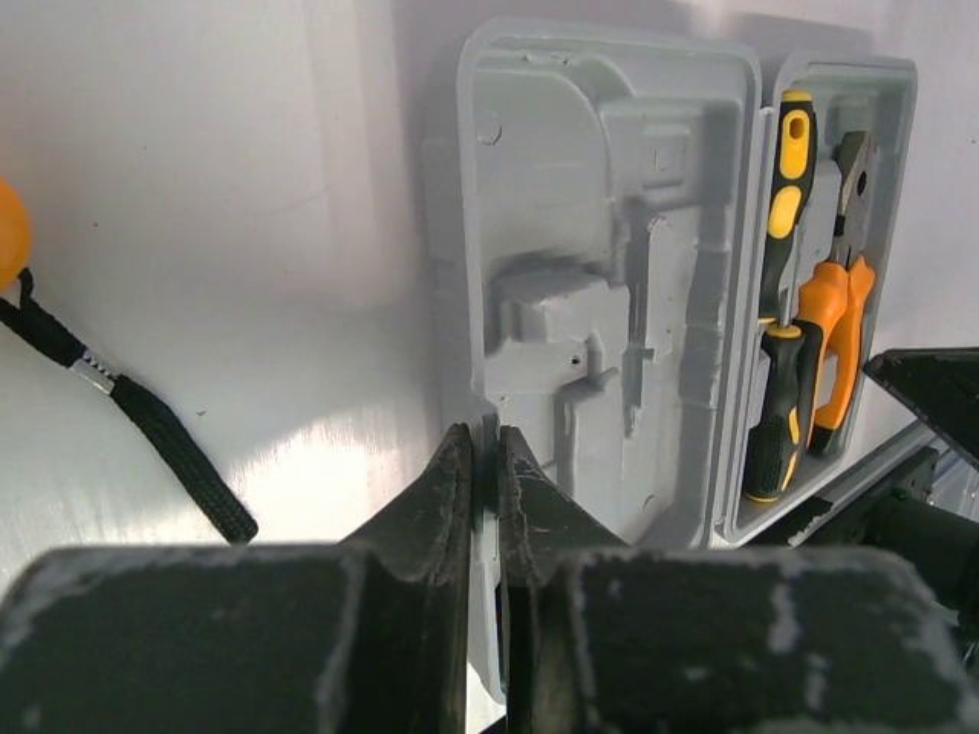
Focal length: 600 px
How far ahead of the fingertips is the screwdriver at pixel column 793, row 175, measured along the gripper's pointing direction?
11.4 centimeters
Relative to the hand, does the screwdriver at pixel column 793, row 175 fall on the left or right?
Right
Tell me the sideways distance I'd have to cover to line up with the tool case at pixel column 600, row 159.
Right 3.5 centimeters
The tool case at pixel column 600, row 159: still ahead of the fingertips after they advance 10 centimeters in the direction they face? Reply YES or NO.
NO
